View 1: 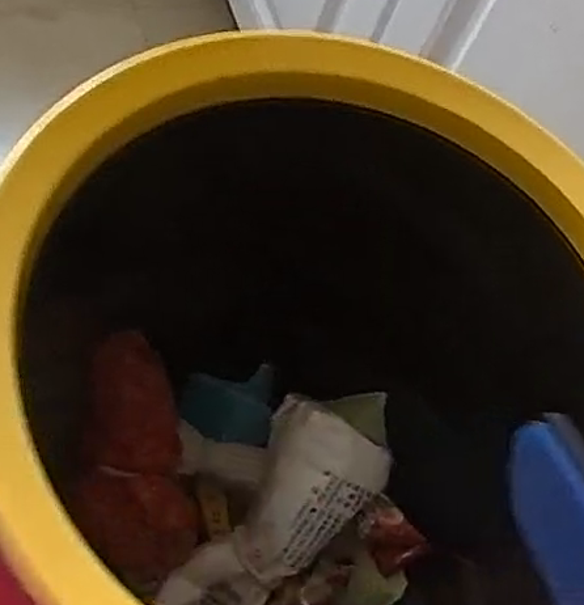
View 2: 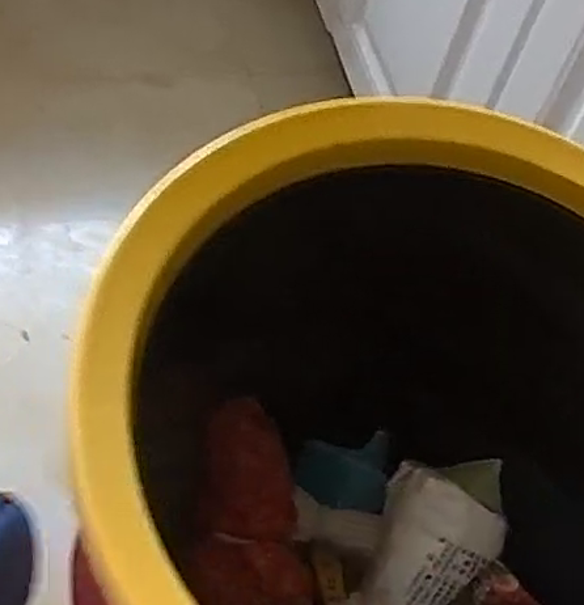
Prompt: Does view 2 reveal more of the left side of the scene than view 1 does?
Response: yes

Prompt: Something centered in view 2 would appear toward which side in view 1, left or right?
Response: left

